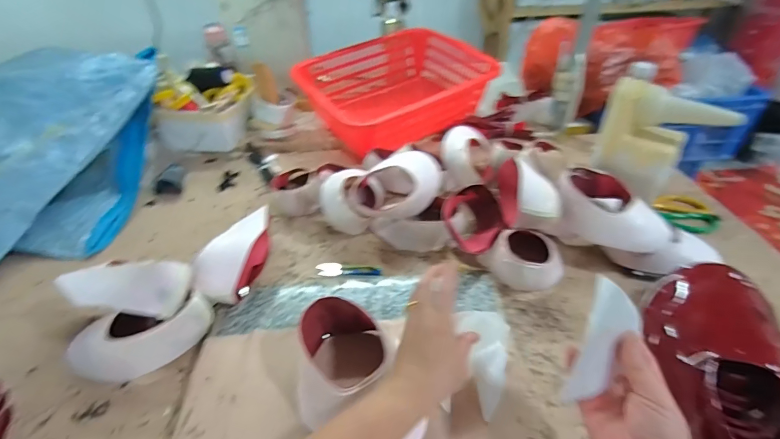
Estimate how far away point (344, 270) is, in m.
0.627
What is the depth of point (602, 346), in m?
0.350
